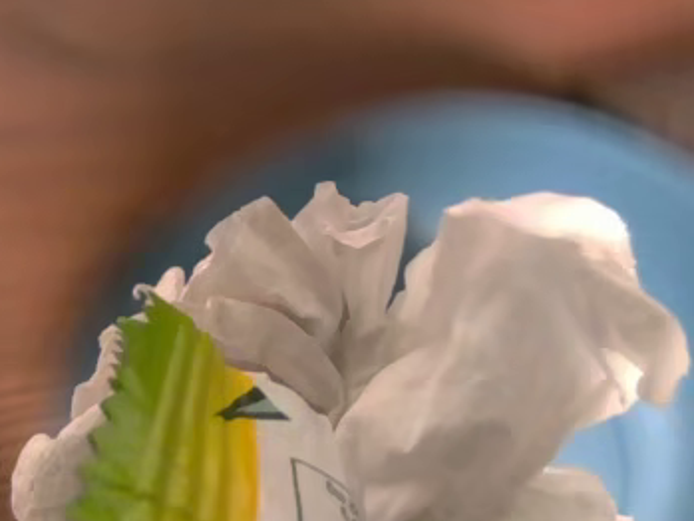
**Question:** I want to know how far the spot at pixel [56, 88] is from the camera. [cm]
**Answer:** 21.9

**Question:** Camera-to-spot at pixel [571, 148] range, in cm?
**Answer:** 16.8

**Question:** depth check: the spot at pixel [382, 440] vs the spot at pixel [295, 0], which is farther
**Answer:** spot at pixel [295, 0]

**Question:** Depth estimate for the spot at pixel [627, 444], please. [cm]
**Answer:** 20.4

**Question:** Estimate how far from the lens the spot at pixel [643, 36] is. [cm]
**Answer:** 22.5

